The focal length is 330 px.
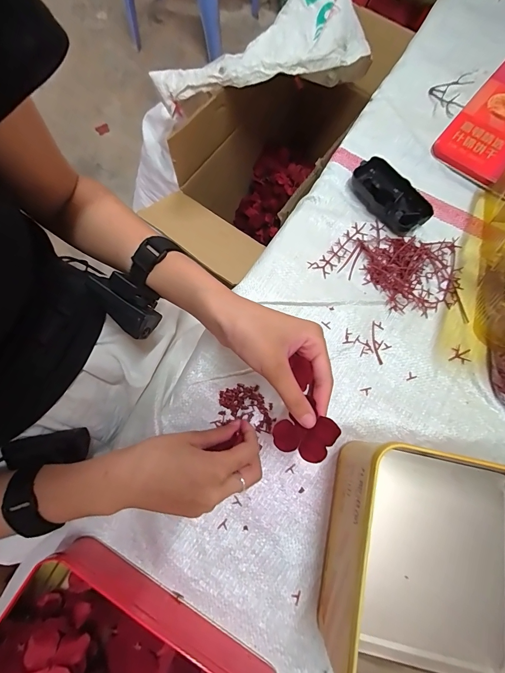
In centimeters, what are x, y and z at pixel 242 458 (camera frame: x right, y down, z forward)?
(-0.9, 11.1, 30.3)

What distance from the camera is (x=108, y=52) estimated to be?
1345 millimetres

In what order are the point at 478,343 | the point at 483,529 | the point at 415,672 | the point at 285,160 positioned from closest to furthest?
1. the point at 415,672
2. the point at 483,529
3. the point at 478,343
4. the point at 285,160

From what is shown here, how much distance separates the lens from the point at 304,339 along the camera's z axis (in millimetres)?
277

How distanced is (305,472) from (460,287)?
0.28 meters

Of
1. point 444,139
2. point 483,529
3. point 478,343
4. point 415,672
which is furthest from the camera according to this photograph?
point 444,139

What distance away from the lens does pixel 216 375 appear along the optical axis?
37.4 cm

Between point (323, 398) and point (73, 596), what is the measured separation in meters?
0.29

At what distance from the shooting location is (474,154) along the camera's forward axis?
0.44 meters

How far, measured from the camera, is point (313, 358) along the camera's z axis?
0.922 feet

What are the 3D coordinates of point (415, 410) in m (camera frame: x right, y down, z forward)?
(0.179, 0.081, 0.363)

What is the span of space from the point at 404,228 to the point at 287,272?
15.9 centimetres

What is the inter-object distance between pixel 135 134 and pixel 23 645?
1402 mm

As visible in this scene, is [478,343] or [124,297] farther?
[478,343]

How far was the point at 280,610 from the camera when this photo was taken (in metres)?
0.31

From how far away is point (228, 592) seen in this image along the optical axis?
319 millimetres

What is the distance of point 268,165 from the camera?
93.7 cm

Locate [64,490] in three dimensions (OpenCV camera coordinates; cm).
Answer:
(-15.4, 12.6, 27.2)

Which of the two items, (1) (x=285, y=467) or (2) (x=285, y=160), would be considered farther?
(2) (x=285, y=160)

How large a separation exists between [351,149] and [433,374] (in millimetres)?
325

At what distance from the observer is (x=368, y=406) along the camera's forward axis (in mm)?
366

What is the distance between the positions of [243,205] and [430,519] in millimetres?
874

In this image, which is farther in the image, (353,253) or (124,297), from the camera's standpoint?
(353,253)
